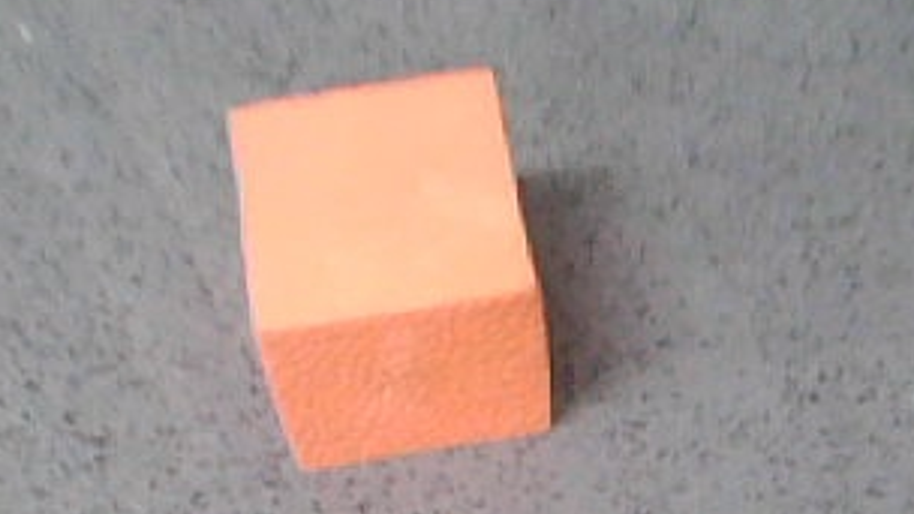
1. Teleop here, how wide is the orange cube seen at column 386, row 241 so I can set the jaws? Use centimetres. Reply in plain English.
The real-world width of the orange cube seen at column 386, row 241 is close to 5.6 cm.
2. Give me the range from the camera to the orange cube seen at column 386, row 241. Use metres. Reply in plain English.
The orange cube seen at column 386, row 241 sits 0.302 m from the camera.
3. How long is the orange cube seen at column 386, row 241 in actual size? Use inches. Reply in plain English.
End to end, the orange cube seen at column 386, row 241 spans about 3.2 in.
